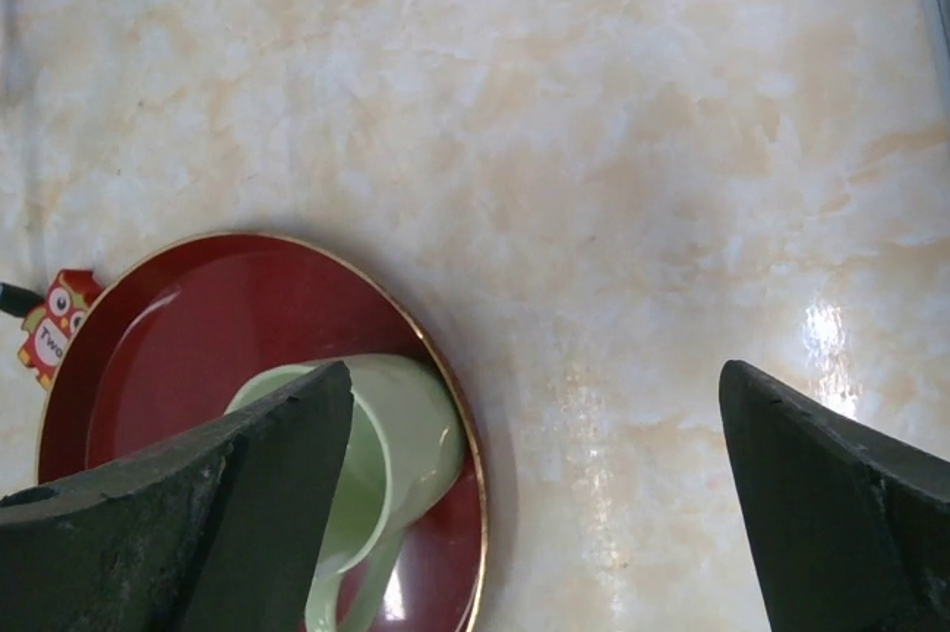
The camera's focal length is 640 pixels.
(1) In this image, is the pale green cup less than 0.06 meters from the tips of the fingers? Yes or no?
Solution: no
